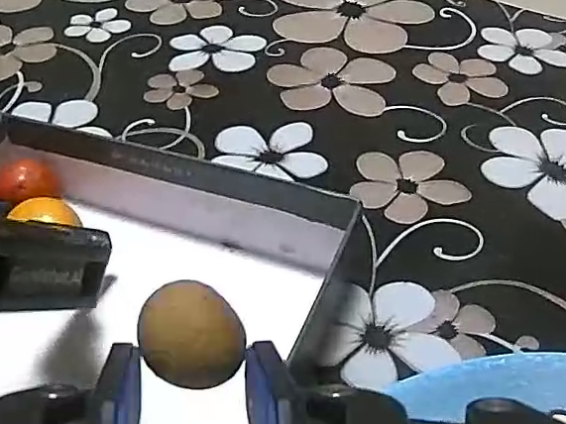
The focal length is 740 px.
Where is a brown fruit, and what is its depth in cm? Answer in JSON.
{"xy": [188, 333], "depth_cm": 14.5}
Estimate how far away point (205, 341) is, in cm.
14.5
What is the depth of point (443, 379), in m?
0.217
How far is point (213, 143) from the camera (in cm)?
37.5
